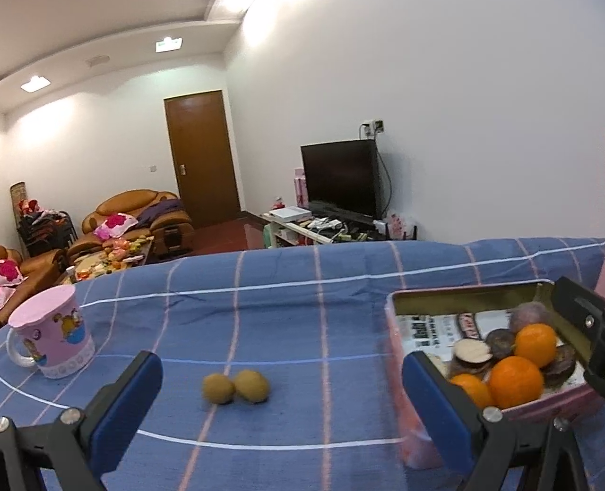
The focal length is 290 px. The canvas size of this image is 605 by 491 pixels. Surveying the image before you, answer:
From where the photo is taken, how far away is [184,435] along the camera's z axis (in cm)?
16.7

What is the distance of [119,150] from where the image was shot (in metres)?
3.392

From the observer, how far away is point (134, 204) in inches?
130.65

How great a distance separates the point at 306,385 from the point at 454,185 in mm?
1283

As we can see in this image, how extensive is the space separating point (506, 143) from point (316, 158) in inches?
50.52

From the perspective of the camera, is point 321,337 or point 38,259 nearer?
point 321,337

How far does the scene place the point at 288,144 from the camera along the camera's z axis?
264.9cm

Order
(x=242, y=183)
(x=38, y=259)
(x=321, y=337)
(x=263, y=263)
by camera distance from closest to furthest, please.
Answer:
(x=321, y=337)
(x=263, y=263)
(x=38, y=259)
(x=242, y=183)

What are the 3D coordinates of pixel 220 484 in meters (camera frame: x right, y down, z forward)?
(-0.049, 0.148, 0.130)

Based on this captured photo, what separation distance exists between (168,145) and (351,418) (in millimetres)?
4364

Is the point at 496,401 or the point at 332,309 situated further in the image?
the point at 332,309

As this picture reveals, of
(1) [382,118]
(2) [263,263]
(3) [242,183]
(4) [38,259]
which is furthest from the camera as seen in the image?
(3) [242,183]

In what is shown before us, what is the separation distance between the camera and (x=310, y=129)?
2.231 m

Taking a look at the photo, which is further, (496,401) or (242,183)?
(242,183)

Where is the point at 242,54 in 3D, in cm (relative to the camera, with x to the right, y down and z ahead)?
(-71.2, -248.3, 308.1)

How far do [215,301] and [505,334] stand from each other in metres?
0.295

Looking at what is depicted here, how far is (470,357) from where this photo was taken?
178 millimetres

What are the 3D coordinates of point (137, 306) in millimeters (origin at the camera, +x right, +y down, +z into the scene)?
(-208, 74, 318)

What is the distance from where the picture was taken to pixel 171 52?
321.9 centimetres

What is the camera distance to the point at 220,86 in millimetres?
3883

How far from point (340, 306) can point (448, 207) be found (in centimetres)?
121.6

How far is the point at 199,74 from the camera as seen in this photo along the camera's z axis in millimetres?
3692

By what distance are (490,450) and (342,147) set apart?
175.1cm
